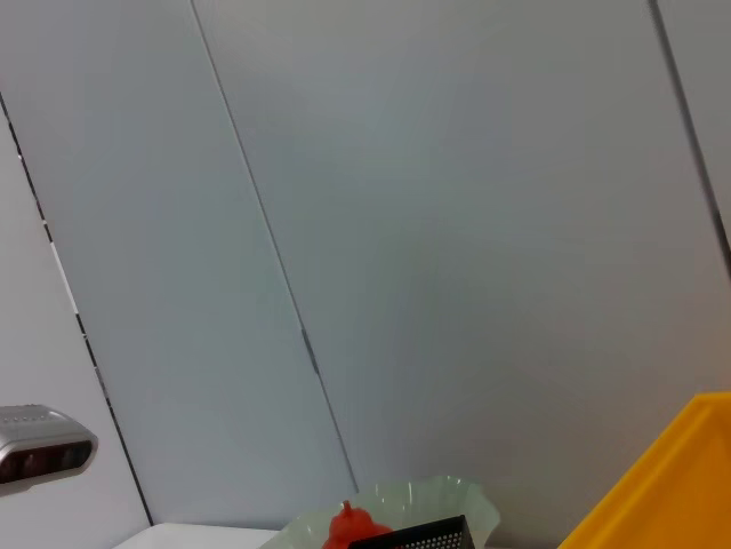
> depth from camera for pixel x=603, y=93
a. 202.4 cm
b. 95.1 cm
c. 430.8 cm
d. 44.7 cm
d. 44.7 cm
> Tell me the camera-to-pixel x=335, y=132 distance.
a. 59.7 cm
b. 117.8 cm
a. 59.7 cm
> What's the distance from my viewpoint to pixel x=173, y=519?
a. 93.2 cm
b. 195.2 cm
a. 93.2 cm
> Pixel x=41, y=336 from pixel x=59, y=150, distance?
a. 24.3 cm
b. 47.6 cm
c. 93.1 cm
a. 24.3 cm
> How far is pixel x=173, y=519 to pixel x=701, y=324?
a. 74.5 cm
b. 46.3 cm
a. 74.5 cm
